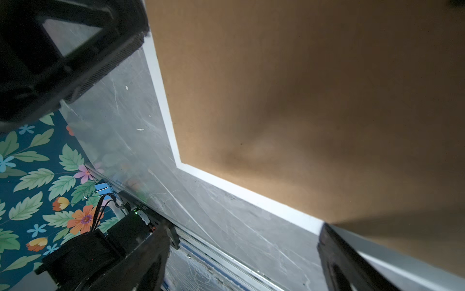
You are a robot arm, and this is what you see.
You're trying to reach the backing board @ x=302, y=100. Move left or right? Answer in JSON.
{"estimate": "right"}
